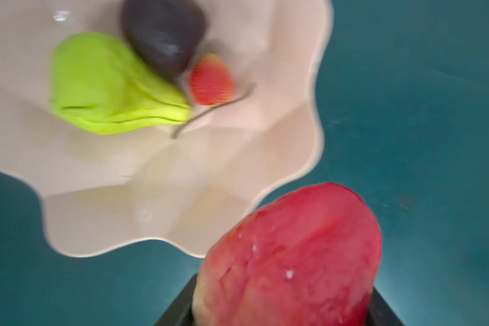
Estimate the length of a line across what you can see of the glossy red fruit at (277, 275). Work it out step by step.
Actual size ≈ 5.8 cm
Opposite edges: (198, 275), (375, 275)
Size in the image = 375 - 198 = 177 px
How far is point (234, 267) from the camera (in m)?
0.071
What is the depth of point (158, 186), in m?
0.194
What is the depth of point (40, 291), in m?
0.215
